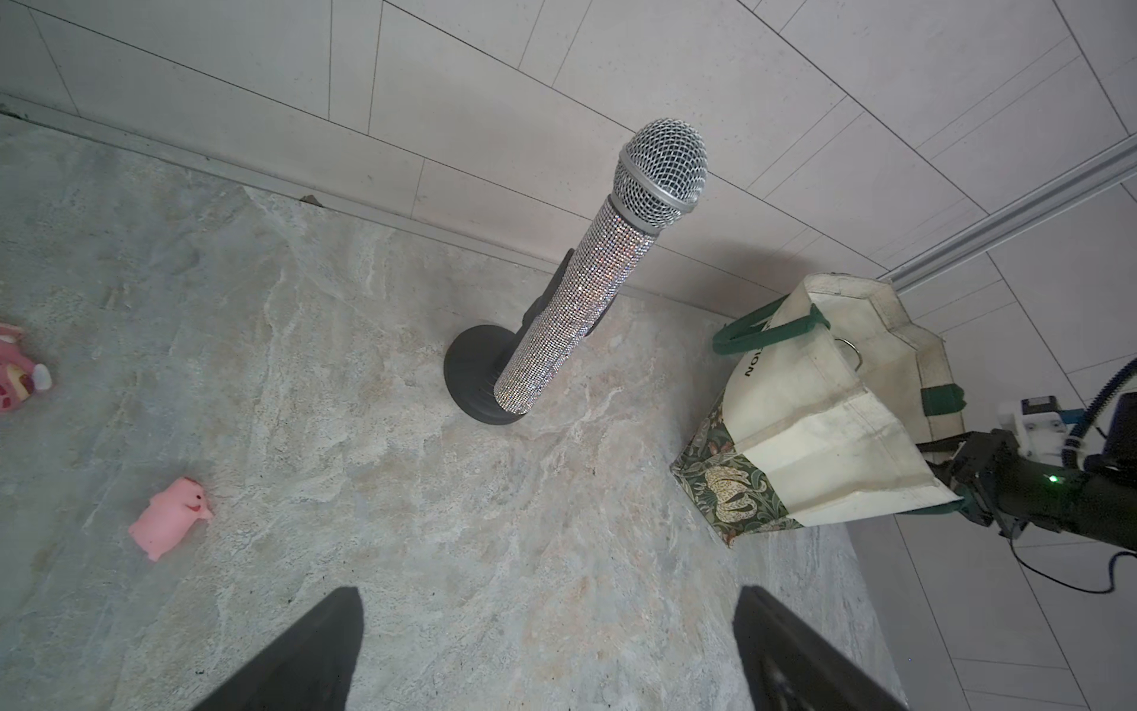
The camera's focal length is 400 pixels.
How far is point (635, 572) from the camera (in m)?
0.445
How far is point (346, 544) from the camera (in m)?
0.328
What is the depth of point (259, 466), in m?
0.320
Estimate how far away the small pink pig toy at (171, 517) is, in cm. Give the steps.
Real size ≈ 3.2 cm
Edges: (154, 495), (185, 535)
Size in pixels = √((185 − 154)² + (535 − 495)²) = 51 px
Distance from the camera = focal length × real size ÷ size in pixels = 400 × 3.2 ÷ 51 = 25.1 cm
